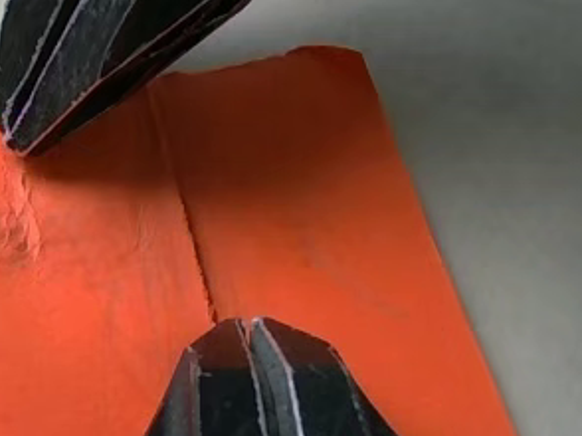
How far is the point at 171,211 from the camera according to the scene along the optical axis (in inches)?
4.44

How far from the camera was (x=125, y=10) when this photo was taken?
0.338ft

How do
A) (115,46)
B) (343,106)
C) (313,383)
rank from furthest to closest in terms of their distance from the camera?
(343,106) > (115,46) > (313,383)

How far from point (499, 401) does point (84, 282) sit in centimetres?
5.8

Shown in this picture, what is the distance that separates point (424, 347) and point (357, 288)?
0.040ft

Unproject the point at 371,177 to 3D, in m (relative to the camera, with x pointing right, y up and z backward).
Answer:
(0.012, 0.006, -0.124)

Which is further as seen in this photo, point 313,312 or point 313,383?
point 313,312

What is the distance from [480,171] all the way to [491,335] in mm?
29

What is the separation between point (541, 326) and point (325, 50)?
57 mm

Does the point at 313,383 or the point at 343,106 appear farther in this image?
the point at 343,106

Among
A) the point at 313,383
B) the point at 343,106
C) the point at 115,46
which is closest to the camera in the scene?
the point at 313,383

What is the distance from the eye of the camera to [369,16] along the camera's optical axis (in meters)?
0.145

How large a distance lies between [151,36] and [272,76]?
30 millimetres

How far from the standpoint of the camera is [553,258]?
0.404 feet

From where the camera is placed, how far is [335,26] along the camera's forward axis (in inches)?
5.60

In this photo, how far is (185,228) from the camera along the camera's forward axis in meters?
0.111

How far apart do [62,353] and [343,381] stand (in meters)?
0.040

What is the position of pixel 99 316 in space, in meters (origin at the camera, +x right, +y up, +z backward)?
(-0.025, -0.013, -0.101)

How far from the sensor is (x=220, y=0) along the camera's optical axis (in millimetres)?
108

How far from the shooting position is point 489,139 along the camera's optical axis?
0.441ft

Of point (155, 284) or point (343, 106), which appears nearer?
point (155, 284)

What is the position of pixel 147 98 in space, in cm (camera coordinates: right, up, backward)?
(-2.3, 1.9, -12.4)

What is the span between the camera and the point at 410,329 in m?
0.110
